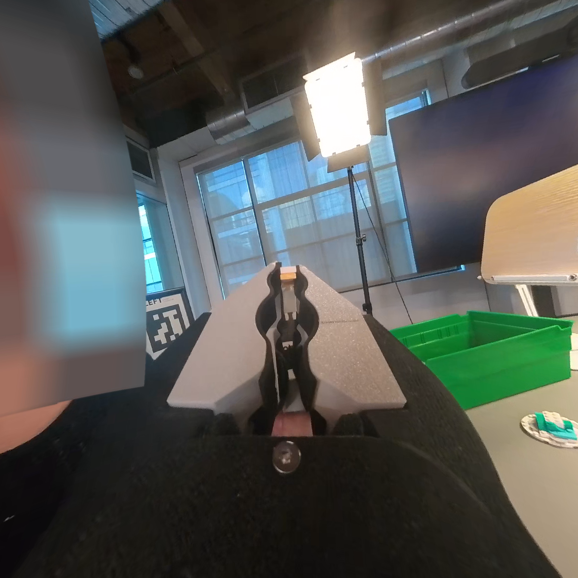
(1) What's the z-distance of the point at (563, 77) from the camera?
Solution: 4.1 ft
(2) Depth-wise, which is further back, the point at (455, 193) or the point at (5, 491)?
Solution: The point at (455, 193)
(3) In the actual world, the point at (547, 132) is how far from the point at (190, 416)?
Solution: 6.7 ft
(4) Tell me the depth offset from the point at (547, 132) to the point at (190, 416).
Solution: -4.0 ft
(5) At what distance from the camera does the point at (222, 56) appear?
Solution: 7.5 ft
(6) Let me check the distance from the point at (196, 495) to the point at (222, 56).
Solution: 10.5 ft
